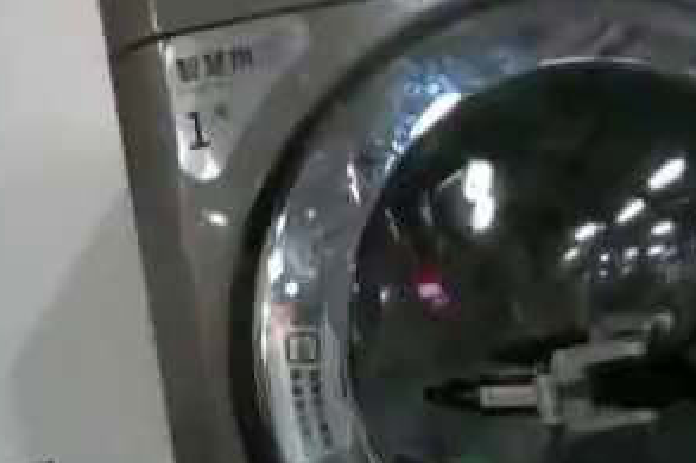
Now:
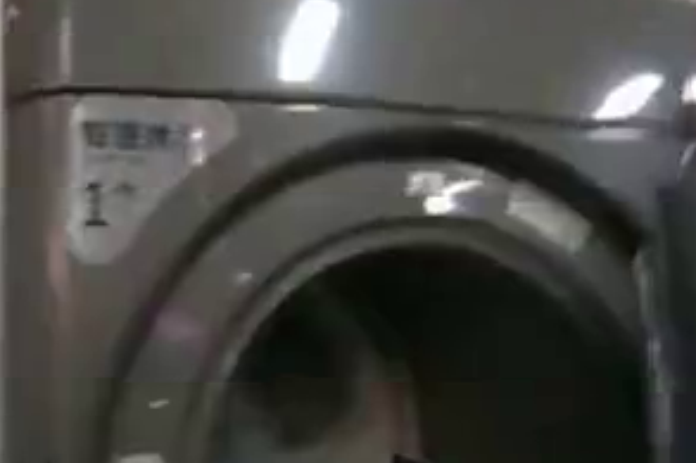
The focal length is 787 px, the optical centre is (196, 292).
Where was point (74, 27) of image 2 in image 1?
out of view
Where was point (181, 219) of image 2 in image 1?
[278, 126]
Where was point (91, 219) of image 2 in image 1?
[195, 143]
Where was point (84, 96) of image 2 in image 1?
[172, 39]
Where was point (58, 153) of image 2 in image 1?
[156, 94]
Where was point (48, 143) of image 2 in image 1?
[147, 89]
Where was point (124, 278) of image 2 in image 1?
[235, 189]
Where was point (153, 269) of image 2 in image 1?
[259, 176]
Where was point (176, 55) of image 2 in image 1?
out of view
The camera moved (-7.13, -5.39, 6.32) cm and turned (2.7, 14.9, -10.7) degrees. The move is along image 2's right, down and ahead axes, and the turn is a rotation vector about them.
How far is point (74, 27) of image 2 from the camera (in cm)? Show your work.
Same point in image 1: out of view, so can't triangulate
Depth ≈ 61.6 cm
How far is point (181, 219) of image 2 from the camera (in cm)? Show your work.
Same point in image 1: (278, 126)
Lens distortion: small
With the camera's turn undone = (278, 126) rotated by (-2.7, -14.9, 10.7) degrees = (99, 163)
Disparity in x = 99 − 181 = -82 px
Pixels from centre = 99 − 196 = -97 px
Depth = (focal length × move right − pixels from centre × move ahead) / disparity = (787 × (-7.13) − (-97) × 6.32) / (-82) = (-5611.31 − (-613.04)) / (-82) = -4998.27 / (-82) = 61.0 cm
